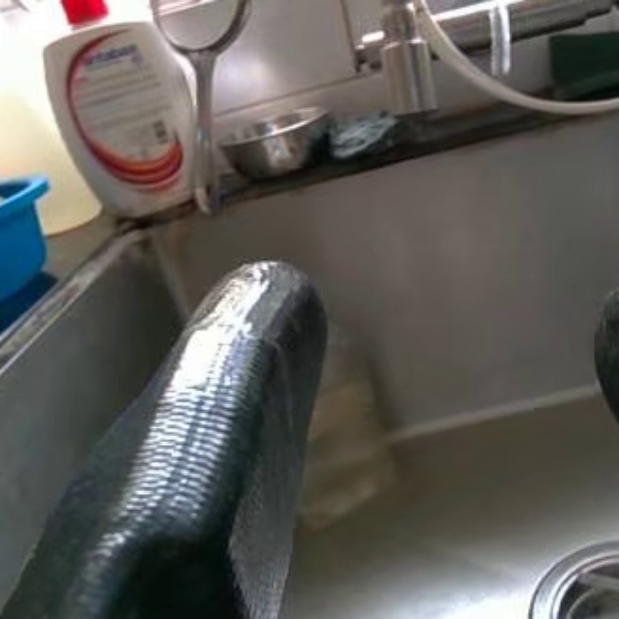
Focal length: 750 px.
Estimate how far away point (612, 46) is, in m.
0.549
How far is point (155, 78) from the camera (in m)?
0.519
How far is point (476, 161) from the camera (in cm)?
53.3
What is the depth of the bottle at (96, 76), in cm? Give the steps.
Physical size ≈ 9.0 cm
Edge pixels: (47, 84), (181, 65)
Size in the image = √((181 - 47)² + (84 - 65)²) = 135 px
Distance from the camera = focal length × physical size / size in the image = 750 × 9.0 / 135 = 50.0 cm
